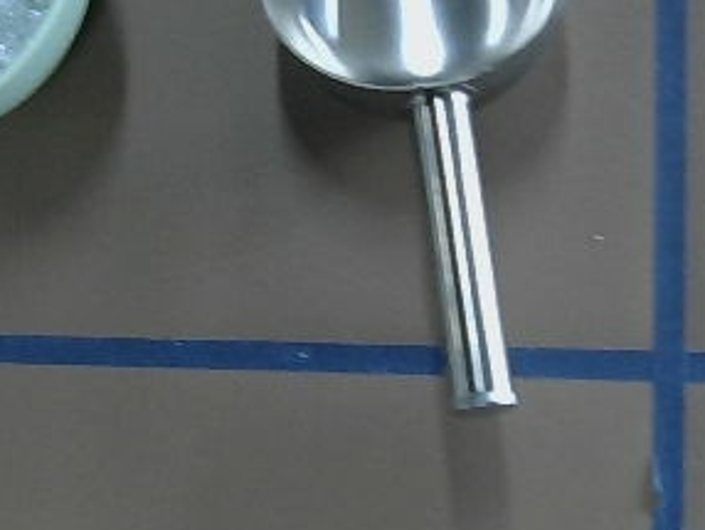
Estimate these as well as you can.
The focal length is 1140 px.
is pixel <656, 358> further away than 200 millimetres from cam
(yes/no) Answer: Yes
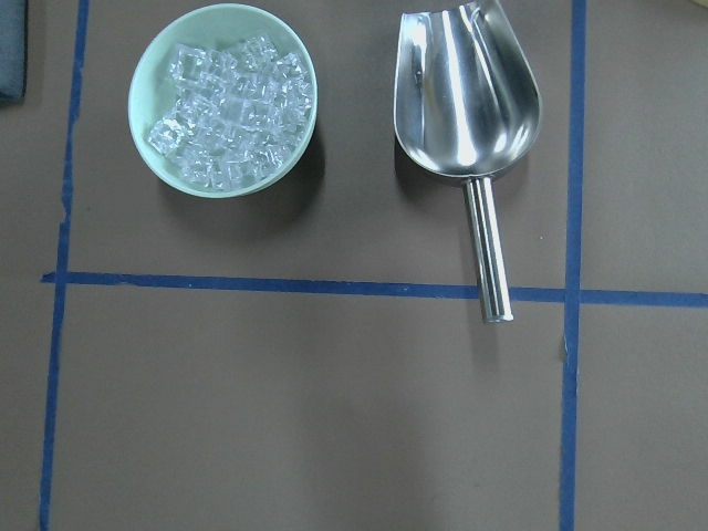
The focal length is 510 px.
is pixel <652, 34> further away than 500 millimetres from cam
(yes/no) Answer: No
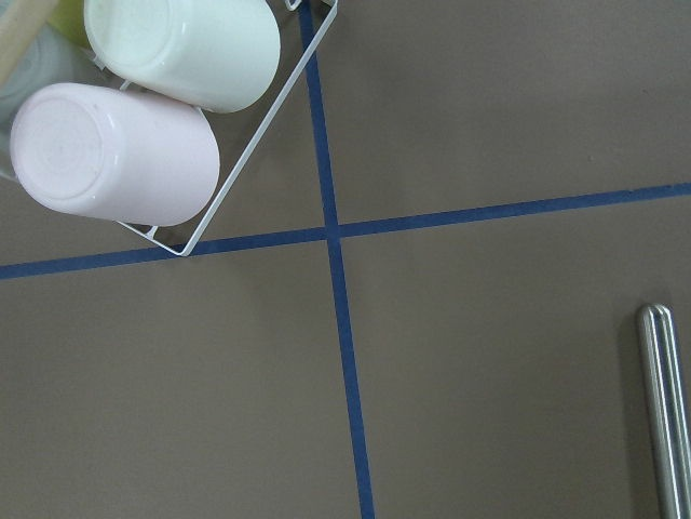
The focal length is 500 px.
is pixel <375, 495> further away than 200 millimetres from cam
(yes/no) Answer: Yes
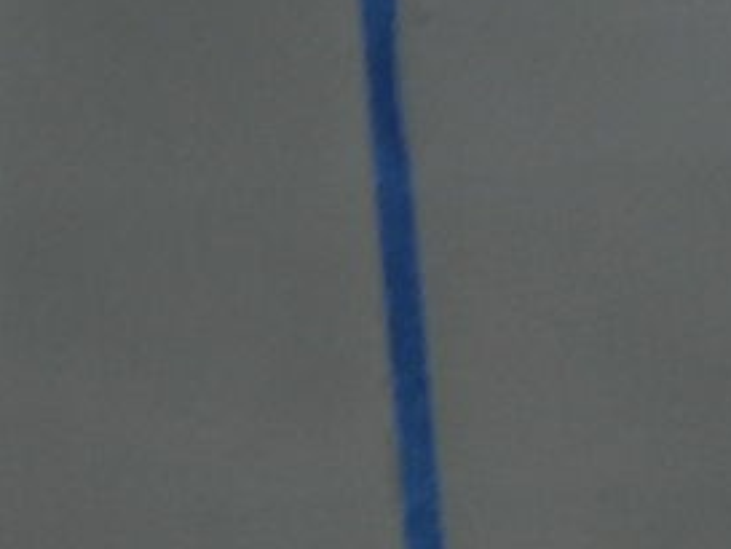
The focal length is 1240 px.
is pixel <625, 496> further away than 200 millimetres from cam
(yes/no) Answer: Yes
